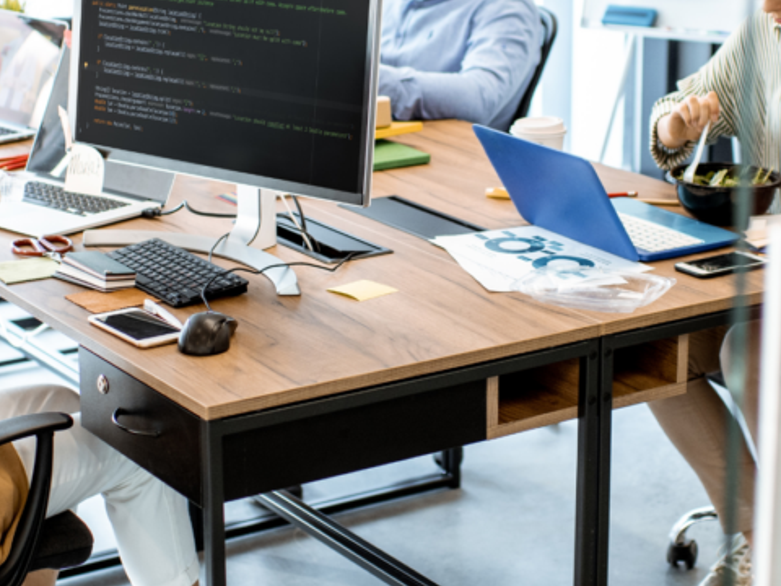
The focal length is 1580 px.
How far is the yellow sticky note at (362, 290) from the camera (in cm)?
207.8
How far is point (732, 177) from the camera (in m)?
2.340
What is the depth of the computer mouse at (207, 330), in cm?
184.1
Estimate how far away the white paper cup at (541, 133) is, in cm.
253.9
